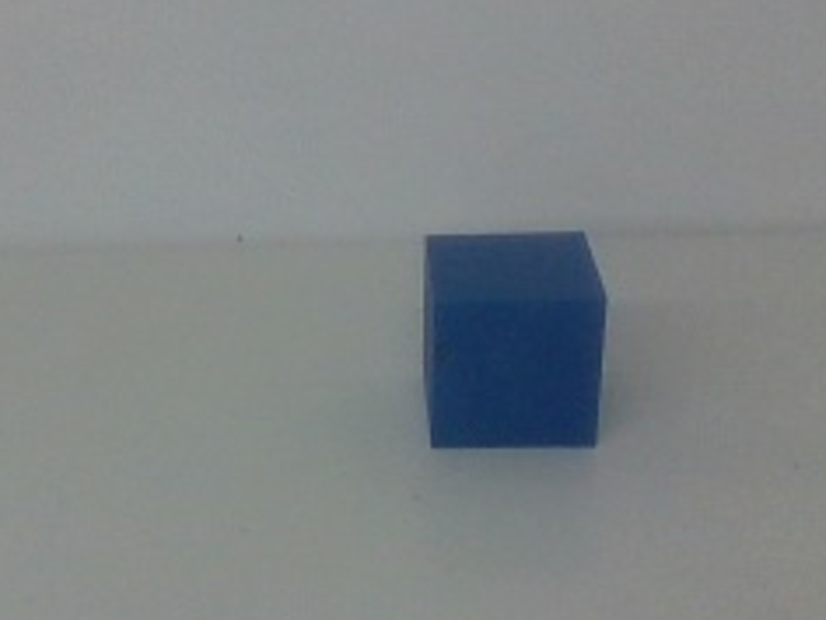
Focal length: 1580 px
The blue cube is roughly 2 in across.
